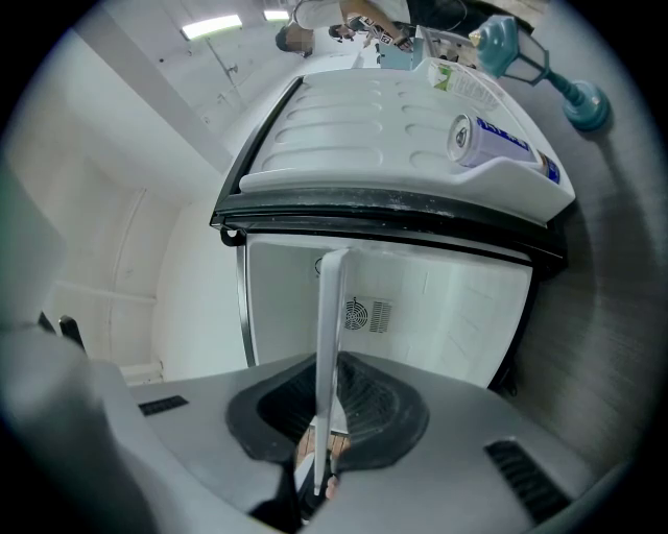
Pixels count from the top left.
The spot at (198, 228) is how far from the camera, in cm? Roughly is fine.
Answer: 100
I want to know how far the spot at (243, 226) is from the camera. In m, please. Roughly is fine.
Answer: 0.17
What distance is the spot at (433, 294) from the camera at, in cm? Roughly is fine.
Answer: 36
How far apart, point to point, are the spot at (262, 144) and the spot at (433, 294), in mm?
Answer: 466
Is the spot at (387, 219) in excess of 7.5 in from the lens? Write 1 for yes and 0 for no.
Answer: 0
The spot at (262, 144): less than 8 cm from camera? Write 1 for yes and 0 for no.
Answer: 0
